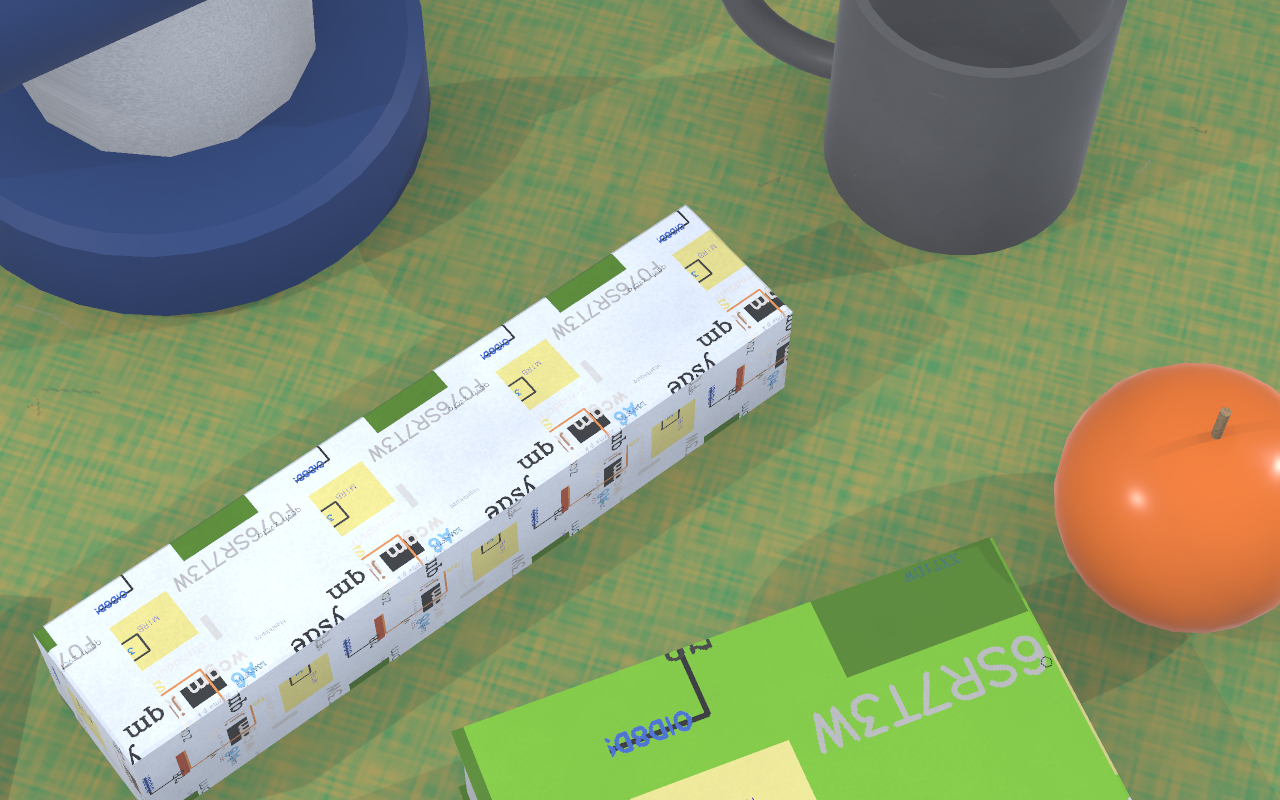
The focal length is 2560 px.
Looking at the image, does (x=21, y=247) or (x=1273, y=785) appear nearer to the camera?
(x=1273, y=785)

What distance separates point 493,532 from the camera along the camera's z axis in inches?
23.69

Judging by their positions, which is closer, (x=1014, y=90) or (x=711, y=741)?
(x=711, y=741)

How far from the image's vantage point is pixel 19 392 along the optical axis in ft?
2.146

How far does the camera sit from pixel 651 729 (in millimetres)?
572

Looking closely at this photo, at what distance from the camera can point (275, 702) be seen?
589 millimetres

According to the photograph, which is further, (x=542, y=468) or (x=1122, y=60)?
(x=1122, y=60)

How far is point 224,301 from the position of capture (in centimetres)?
66.0

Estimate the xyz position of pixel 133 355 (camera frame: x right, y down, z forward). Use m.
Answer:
(-0.131, -0.011, 0.660)

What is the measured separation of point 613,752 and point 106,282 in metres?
0.187

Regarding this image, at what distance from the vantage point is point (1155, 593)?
1.927 ft

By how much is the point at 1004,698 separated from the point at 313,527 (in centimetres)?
16.3

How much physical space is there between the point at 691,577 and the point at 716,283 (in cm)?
7.3

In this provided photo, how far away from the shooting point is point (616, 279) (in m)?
0.629

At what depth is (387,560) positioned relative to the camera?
58.9 cm

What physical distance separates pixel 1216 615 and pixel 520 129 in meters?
0.234

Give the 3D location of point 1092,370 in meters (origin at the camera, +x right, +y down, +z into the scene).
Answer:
(0.117, -0.008, 0.661)
